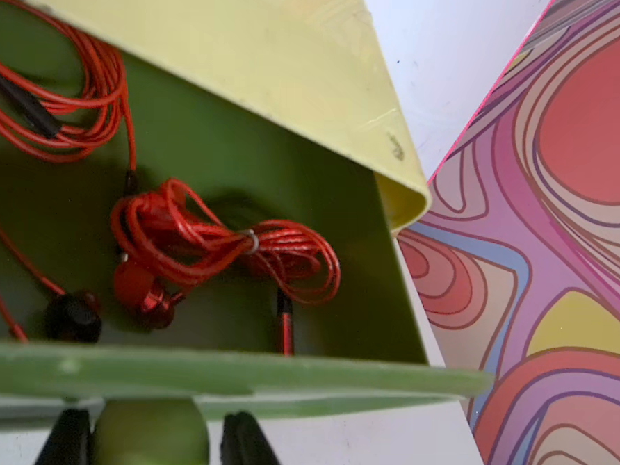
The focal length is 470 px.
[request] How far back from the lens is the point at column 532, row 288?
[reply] 26.9 in.
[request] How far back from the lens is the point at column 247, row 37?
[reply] 4.4 in.
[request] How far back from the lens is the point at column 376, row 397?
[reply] 6.0 in.
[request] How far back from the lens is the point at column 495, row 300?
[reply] 27.8 in.
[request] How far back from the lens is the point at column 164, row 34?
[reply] 3.4 in.
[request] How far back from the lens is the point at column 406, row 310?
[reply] 6.9 in.
